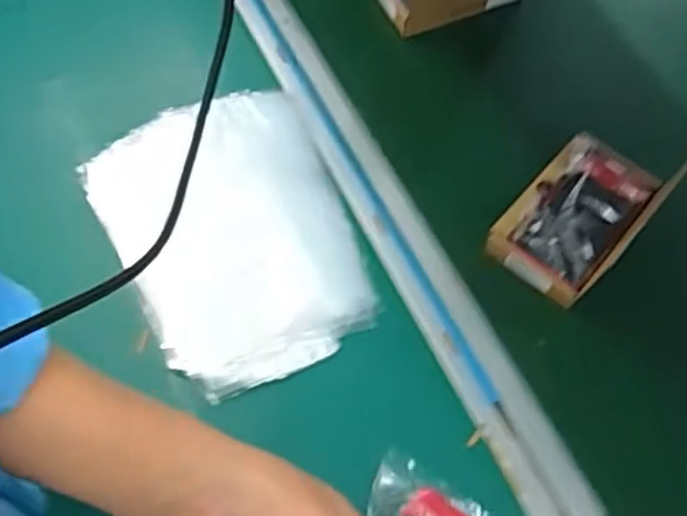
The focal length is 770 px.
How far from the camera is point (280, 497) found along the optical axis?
371 mm

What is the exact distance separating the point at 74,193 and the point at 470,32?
371mm

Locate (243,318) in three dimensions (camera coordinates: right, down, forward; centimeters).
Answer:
(-7.3, 4.4, 56.3)

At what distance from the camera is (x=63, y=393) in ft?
1.164

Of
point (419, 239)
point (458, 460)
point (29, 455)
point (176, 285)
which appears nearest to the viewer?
point (29, 455)

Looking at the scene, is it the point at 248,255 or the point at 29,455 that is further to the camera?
the point at 248,255

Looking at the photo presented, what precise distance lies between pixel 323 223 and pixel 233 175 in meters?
0.082

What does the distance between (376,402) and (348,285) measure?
93mm

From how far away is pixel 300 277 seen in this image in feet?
1.904

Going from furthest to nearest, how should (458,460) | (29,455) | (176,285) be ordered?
(176,285) → (458,460) → (29,455)

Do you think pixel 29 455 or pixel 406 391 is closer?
pixel 29 455

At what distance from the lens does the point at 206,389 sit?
536 mm

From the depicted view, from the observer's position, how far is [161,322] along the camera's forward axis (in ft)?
1.833

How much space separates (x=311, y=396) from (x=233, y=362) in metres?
0.060

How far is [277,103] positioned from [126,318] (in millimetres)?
224

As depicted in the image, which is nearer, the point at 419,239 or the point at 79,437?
the point at 79,437

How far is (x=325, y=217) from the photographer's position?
2.004 ft

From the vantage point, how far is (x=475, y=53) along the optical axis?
0.699 metres

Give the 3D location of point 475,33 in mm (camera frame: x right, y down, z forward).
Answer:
(120, -204, 694)

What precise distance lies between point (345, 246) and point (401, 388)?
0.124 m

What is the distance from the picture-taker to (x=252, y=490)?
369 millimetres

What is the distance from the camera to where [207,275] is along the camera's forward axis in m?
0.580

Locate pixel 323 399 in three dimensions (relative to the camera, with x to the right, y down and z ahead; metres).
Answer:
(-0.014, 0.098, 0.534)
